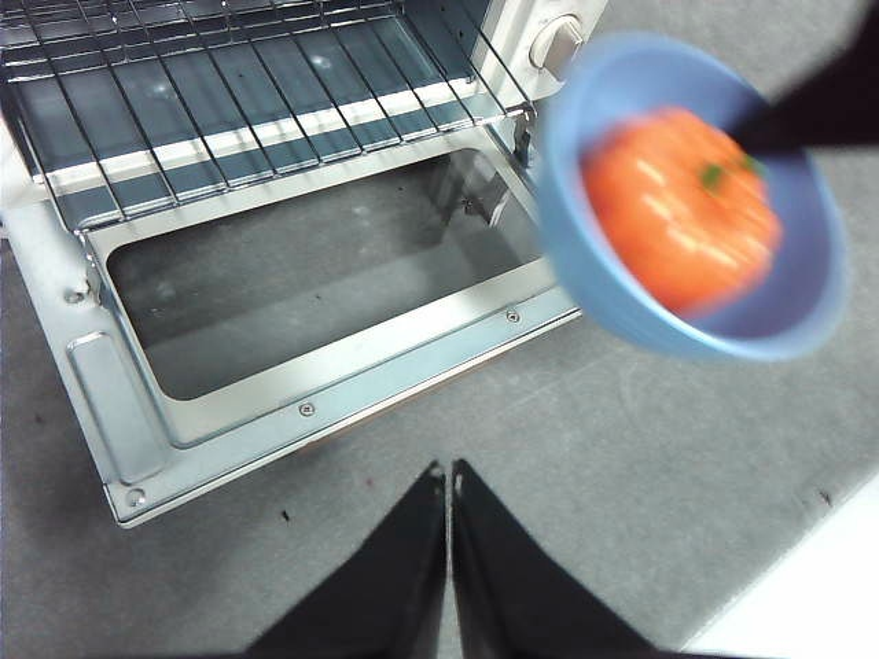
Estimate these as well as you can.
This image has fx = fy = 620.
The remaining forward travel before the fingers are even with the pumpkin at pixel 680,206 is 13.5 centimeters.
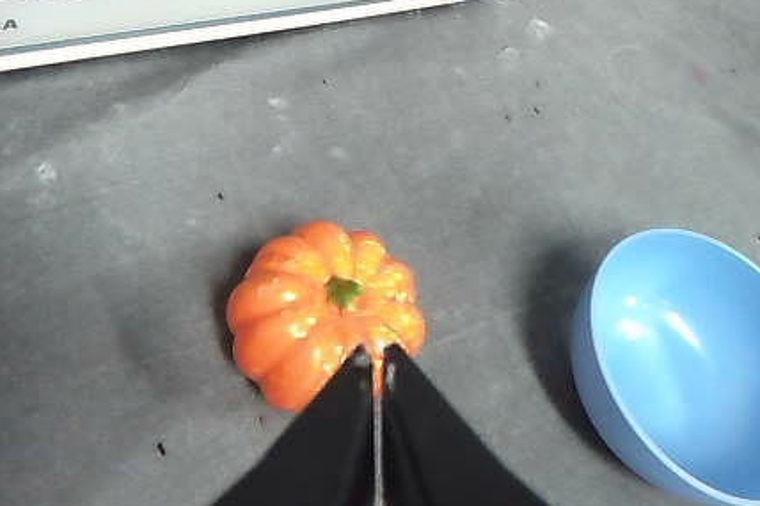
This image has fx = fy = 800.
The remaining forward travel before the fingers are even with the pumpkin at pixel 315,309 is 18.7 centimeters.
